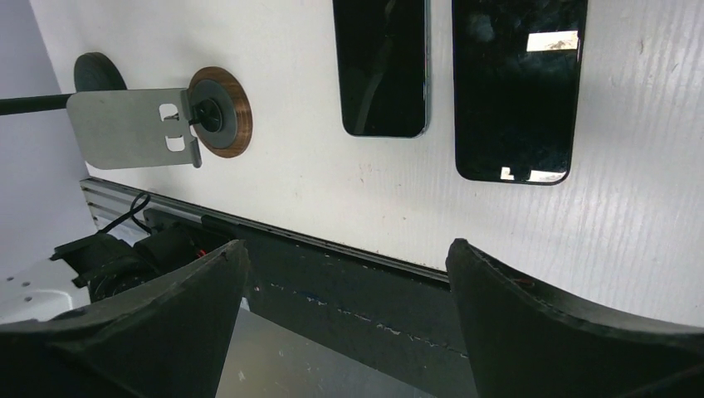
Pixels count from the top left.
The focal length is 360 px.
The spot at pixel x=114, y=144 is 10.5 cm above the table.
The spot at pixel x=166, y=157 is 7.7 cm above the table.
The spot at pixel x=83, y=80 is 1.7 cm above the table.
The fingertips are 14.5 cm off the table.
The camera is 25.4 cm above the table.
